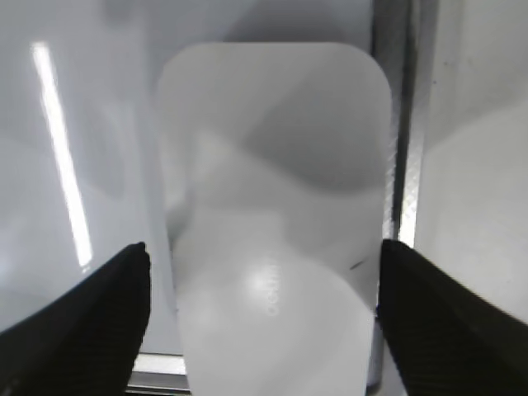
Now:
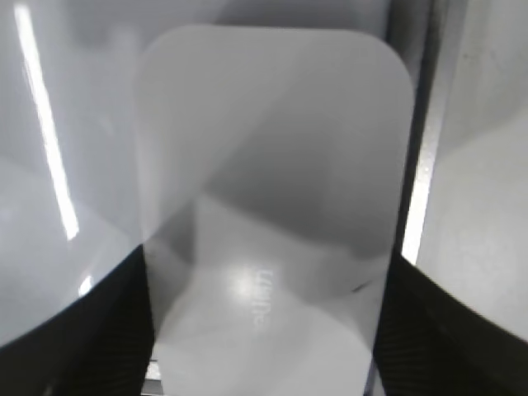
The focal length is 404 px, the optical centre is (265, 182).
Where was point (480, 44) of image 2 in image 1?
[456, 52]
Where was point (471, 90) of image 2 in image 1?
[451, 91]
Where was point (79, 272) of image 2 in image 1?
hidden
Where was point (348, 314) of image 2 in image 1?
[349, 282]
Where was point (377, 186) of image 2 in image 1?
[368, 168]
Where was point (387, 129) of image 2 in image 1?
[374, 120]
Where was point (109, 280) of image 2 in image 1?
on the gripper
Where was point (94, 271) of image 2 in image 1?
hidden
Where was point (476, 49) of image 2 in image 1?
[453, 57]
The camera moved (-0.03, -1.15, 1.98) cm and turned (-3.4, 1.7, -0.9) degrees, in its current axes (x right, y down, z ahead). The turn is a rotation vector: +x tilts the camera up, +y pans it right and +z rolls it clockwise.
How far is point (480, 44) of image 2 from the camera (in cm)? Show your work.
In image 1: (456, 52)
Lens distortion: small
Without the rotation = (456, 52) rotated by (3.4, -1.7, 0.9) degrees = (448, 30)
Parallax in x = 448 - 480 = -32 px
Pixels from centre = 448 - 265 = 183 px
Depth = (focal length * move right - pixels from centre * move ahead) / parallax = (404 * (-0.03) - 183 * 1.98) / (-32) = (-12.12 - 362.34) / (-32) = -374.46 / (-32) = 11.7 cm
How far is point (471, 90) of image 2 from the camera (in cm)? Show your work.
In image 1: (451, 91)
Lens distortion: small
Without the rotation = (451, 91) rotated by (3.4, -1.7, 0.9) degrees = (441, 70)
Parallax in x = 441 - 471 = -30 px
Pixels from centre = 441 - 265 = 176 px
Depth = (focal length * move right - pixels from centre * move ahead) / parallax = (404 * (-0.03) - 176 * 1.98) / (-30) = (-12.12 - 348.48) / (-30) = -360.6 / (-30) = 12.0 cm
